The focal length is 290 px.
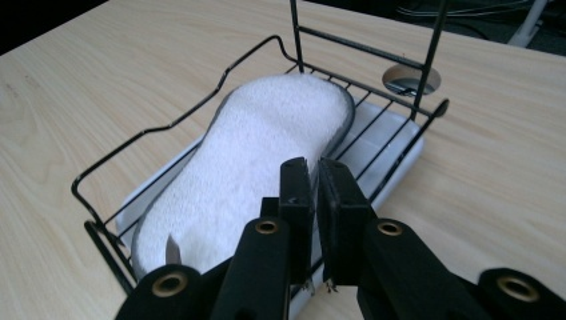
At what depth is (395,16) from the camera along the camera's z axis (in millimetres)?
1492

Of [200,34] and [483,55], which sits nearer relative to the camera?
[483,55]

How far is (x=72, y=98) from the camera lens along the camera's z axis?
34.1 centimetres

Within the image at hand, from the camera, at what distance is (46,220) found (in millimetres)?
236

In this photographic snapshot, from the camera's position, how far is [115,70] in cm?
36.4

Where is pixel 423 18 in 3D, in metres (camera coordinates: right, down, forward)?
(0.714, -0.717, 1.456)

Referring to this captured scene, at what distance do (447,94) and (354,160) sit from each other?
0.116m

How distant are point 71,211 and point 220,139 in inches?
6.18

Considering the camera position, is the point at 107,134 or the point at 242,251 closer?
the point at 242,251

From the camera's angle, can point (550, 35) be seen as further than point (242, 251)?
Yes

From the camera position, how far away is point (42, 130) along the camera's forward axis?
1.025 ft

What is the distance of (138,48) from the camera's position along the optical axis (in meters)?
0.387

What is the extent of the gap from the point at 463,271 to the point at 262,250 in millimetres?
153

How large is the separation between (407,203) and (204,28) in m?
0.341

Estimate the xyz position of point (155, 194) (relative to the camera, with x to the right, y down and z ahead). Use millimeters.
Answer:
(-86, 23, 196)

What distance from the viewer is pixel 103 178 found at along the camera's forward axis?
25.3 cm

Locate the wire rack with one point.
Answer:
(167, 126)

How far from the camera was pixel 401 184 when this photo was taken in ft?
0.660
